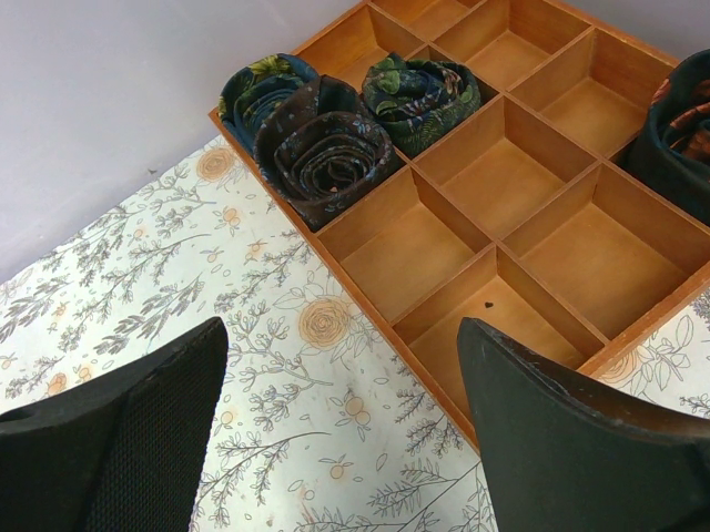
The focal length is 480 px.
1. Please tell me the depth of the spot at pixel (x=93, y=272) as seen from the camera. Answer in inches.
About 17.0 inches.
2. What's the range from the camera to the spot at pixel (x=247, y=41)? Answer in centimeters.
About 42.4 centimeters.
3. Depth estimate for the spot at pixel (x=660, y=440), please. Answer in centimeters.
About 5.6 centimeters.
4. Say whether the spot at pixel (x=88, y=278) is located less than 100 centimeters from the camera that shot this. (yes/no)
Yes.
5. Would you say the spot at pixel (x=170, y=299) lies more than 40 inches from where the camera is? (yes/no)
No.
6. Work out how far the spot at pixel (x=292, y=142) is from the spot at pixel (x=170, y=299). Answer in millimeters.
About 165 millimeters.
